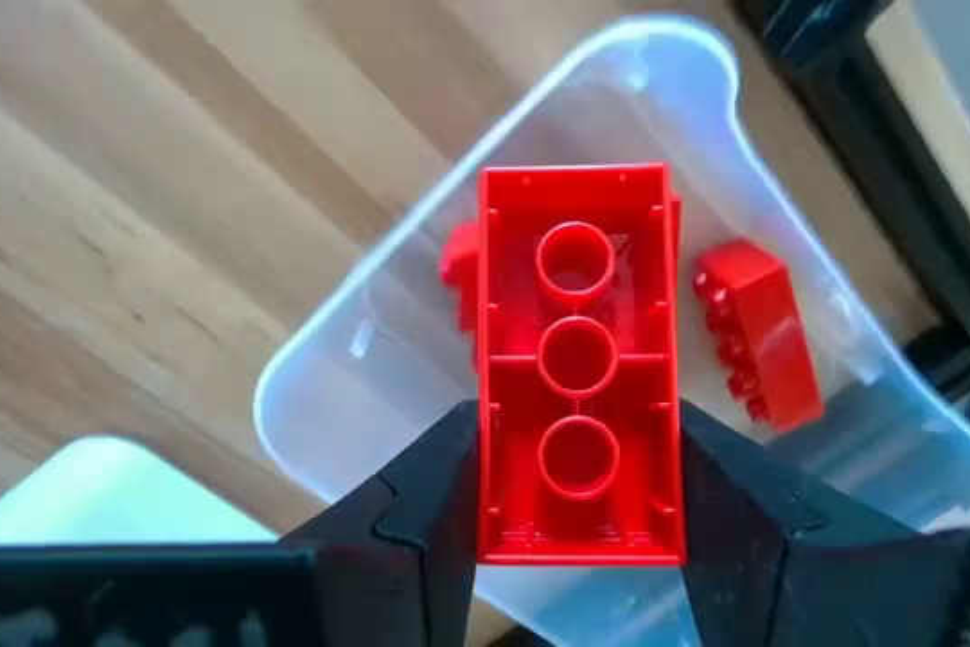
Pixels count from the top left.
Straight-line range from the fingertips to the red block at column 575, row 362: 16 millimeters.
